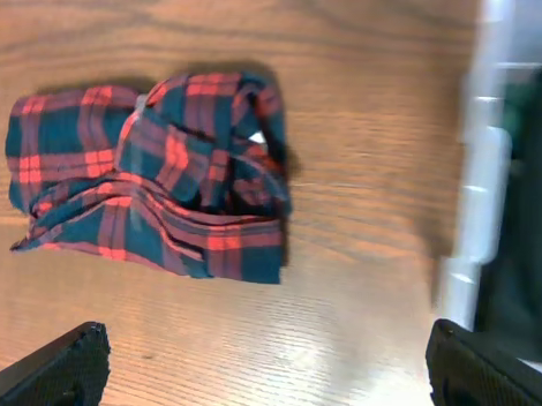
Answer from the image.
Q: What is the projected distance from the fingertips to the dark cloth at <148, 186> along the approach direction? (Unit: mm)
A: 258 mm
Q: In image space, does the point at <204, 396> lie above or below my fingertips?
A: Below
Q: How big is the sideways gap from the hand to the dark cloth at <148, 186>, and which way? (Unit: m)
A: Left: 0.106 m
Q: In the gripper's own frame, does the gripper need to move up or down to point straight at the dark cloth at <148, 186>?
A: Down
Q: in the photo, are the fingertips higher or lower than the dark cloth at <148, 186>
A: Lower
